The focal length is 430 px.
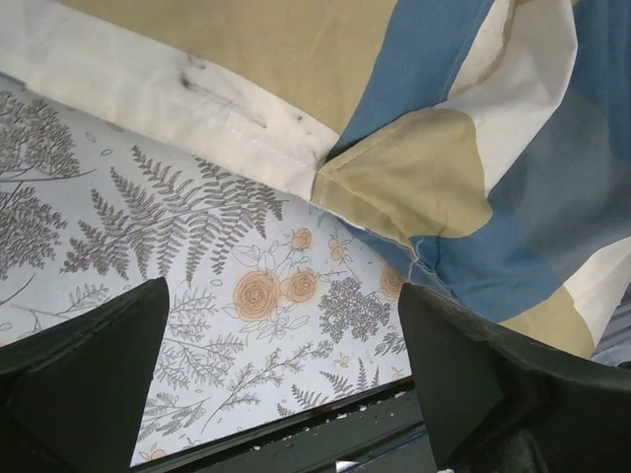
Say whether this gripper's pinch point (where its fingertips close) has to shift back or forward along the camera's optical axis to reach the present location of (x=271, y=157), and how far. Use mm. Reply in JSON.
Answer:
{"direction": "forward", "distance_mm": 79}

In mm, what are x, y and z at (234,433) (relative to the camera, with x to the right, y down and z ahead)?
(-66, 159, 335)

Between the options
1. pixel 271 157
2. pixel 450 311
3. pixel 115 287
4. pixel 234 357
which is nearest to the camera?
pixel 450 311

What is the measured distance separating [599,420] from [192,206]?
0.266 m

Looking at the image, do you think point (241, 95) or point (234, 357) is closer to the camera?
point (241, 95)

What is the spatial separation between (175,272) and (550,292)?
0.319 metres

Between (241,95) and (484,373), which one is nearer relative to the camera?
(484,373)

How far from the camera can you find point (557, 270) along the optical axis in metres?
0.369

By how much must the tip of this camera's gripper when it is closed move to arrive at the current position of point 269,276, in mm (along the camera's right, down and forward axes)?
(-25, 11, 182)

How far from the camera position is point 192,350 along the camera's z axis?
305mm

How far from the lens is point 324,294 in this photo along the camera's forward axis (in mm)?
364

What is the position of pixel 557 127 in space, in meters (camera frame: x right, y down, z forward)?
(0.196, -0.088, 0.355)

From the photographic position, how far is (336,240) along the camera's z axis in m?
0.362

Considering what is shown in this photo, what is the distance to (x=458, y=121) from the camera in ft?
0.859

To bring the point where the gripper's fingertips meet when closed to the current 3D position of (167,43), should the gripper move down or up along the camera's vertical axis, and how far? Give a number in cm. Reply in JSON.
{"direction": "up", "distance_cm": 11.2}

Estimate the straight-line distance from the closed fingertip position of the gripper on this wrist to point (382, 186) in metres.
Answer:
0.131

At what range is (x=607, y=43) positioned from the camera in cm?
35.5

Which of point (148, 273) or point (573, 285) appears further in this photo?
point (573, 285)

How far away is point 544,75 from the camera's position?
29.4 cm

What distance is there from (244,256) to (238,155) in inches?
4.48

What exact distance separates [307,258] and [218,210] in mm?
87

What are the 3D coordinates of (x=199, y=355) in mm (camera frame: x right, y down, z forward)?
(-86, 88, 309)

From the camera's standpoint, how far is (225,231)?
30.5 centimetres

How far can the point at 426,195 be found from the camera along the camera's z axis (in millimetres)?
269

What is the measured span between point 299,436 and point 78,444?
0.321 metres

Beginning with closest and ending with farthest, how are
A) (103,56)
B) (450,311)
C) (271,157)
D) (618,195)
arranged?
(450,311) < (103,56) < (271,157) < (618,195)

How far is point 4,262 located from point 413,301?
0.231 metres
